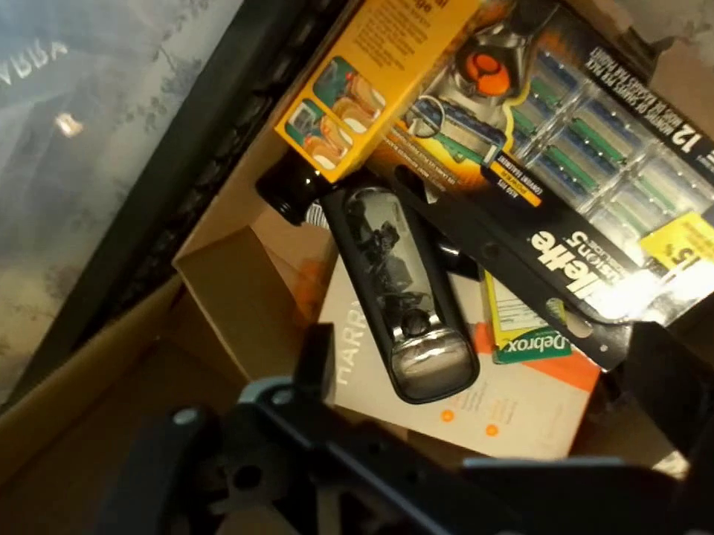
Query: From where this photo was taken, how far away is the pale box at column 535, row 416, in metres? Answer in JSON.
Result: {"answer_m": 0.355}
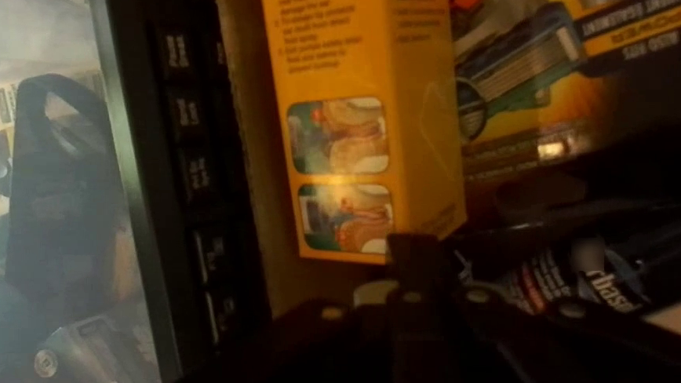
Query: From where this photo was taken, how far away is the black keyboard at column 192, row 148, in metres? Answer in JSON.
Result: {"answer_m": 0.173}
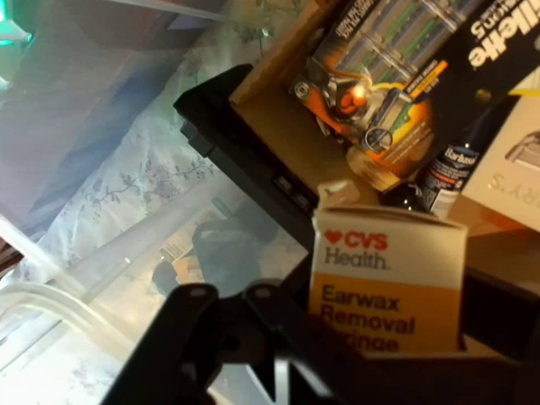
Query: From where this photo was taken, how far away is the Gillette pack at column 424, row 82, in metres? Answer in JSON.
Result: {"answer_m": 0.297}
